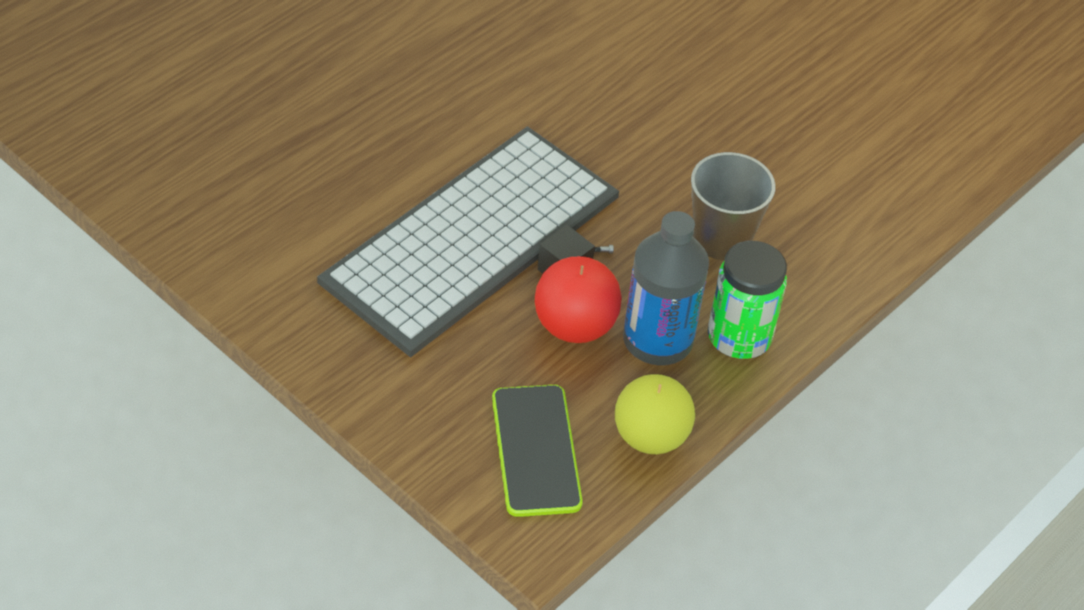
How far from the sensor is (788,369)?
1.84m

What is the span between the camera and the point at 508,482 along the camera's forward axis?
1727mm

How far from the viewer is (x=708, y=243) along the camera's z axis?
6.271ft

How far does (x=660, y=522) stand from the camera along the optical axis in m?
2.47

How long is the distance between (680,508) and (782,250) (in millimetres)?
633

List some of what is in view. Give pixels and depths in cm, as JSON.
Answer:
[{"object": "phone", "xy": [536, 450], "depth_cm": 175.2}, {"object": "keyboard", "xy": [465, 240], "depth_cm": 190.0}]

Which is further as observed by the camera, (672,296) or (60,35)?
(60,35)

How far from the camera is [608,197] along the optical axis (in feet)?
6.42

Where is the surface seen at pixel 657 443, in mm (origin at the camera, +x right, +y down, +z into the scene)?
(105, 125, 1728)

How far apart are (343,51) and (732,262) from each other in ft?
1.82

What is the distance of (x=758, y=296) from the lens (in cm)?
177.5

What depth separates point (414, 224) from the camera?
6.264 ft

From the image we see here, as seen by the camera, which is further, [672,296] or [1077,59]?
[1077,59]

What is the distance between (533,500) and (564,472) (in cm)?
4.2

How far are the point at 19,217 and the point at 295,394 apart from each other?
3.607 ft

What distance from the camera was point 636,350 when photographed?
1.83 metres

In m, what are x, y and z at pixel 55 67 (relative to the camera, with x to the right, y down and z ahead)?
(-0.521, -0.254, 2.044)

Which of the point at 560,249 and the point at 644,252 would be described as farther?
the point at 560,249
